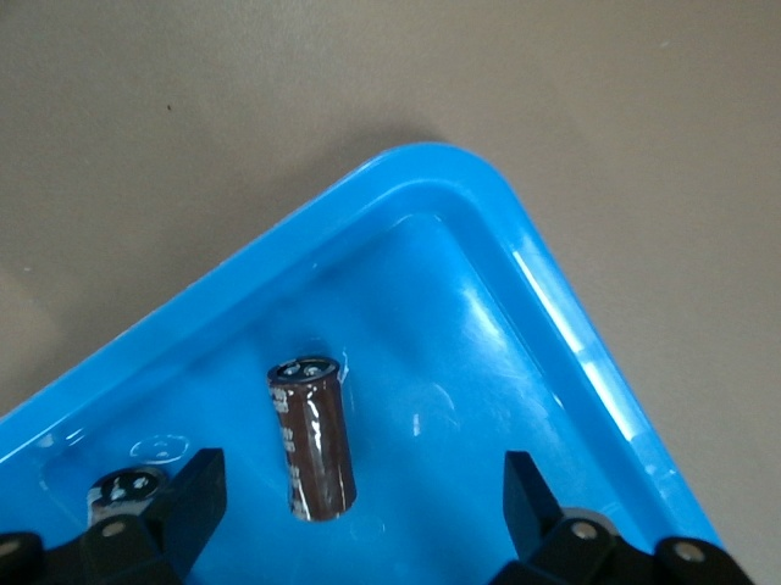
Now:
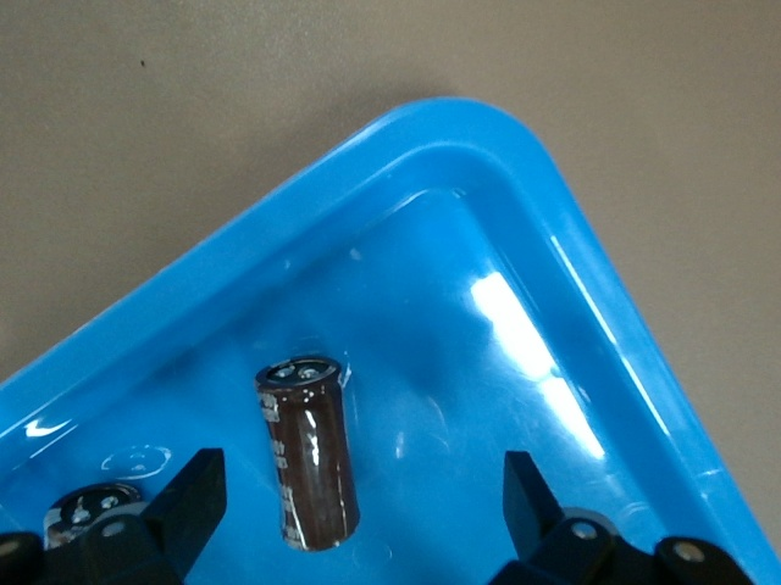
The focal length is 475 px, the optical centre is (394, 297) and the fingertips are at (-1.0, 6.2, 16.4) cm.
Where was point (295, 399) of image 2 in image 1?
[301, 393]
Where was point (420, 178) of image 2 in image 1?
[406, 205]
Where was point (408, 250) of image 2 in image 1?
[398, 265]
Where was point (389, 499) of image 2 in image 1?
[382, 477]
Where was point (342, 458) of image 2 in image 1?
[341, 443]
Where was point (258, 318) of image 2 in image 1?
[268, 323]
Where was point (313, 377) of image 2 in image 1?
[315, 374]
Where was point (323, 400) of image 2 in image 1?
[325, 394]
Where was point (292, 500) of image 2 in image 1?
[299, 478]
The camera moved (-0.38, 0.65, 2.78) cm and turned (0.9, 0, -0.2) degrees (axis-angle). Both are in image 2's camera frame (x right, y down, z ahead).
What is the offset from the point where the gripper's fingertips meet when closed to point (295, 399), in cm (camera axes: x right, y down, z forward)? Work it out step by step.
Match in image 1: (301, 393)
Lens distortion: small
Without the rotation = (301, 393) rotated by (-0.9, 0, 0.2) degrees = (300, 400)
Parallax in x = 300 - 295 = 5 px, too small to triangulate
Depth: about 14.8 cm
Right of the camera = (x - centre x) * depth / focal length = (295 - 394) * 14.8 / 475 = -3.1 cm
Down from the camera = (y - centre y) * depth / focal length = (399 - 297) * 14.8 / 475 = 3.2 cm
From the fingertips = (right, down, depth) - fingertips = (-3.1, 3.2, 14.8) - (-1.0, 6.2, 16.4) = (-2.1, -3.0, -1.6) cm
Would the fingertips close on that exact spot? no
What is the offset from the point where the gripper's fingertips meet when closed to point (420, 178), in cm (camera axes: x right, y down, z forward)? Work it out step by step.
Match in image 1: (406, 205)
Lens distortion: small
Without the rotation = (406, 205) rotated by (-0.9, 0, 0.2) degrees = (406, 213)
Parallax in y = 213 - 178 = 35 px
Pixels from centre = 213 - 297 = -84 px
Depth = (focal length * move down - pixels from centre * move ahead) / parallax = (475 * 0.65 - (-84) * 2.78) / 35 = (308.75 - (-233.52)) / 35 = 542.27 / 35 = 15.5 cm
Right of the camera = (x - centre x) * depth / focal length = (420 - 394) * 15.5 / 475 = 0.8 cm
Down from the camera = (y - centre y) * depth / focal length = (178 - 297) * 15.5 / 475 = -3.9 cm
From the fingertips = (right, down, depth) - fingertips = (0.8, -3.9, 15.5) - (-1.0, 6.2, 16.4) = (1.8, -10.1, -0.9) cm
Would the fingertips close on that exact spot? no
